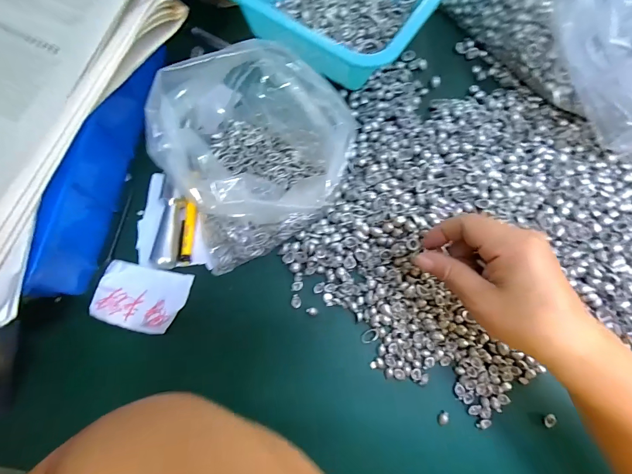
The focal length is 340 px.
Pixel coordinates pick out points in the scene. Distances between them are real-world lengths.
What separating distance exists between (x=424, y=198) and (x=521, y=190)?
0.099 metres

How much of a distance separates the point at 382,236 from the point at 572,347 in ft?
0.532

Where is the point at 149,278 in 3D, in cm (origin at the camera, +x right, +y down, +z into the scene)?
(-14.7, 3.7, 30.3)

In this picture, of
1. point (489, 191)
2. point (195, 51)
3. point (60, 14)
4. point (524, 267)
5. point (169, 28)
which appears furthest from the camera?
point (195, 51)

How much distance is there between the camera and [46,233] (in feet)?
0.745

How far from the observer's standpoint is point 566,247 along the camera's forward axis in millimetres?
319

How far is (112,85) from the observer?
9.41 inches

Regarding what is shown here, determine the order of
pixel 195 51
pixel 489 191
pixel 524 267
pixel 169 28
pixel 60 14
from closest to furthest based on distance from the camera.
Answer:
pixel 524 267
pixel 60 14
pixel 169 28
pixel 489 191
pixel 195 51

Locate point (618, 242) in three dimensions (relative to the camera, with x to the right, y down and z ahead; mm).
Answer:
(274, 5, 310)

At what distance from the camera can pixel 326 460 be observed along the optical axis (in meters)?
0.271

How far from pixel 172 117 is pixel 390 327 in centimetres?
25.1

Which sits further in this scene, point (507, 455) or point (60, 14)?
point (507, 455)

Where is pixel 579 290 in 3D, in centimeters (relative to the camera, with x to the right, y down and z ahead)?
(23.6, 4.8, 30.6)

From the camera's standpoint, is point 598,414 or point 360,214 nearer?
point 598,414

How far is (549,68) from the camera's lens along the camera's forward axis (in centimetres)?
34.4

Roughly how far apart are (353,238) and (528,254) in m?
0.141

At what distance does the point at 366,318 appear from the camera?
0.984 ft

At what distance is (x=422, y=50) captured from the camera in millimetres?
395

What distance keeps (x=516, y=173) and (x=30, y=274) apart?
0.402 m

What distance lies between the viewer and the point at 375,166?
0.332m

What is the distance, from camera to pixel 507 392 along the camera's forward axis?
11.37 inches

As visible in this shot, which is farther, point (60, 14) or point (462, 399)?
point (462, 399)

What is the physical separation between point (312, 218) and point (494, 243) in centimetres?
15.8
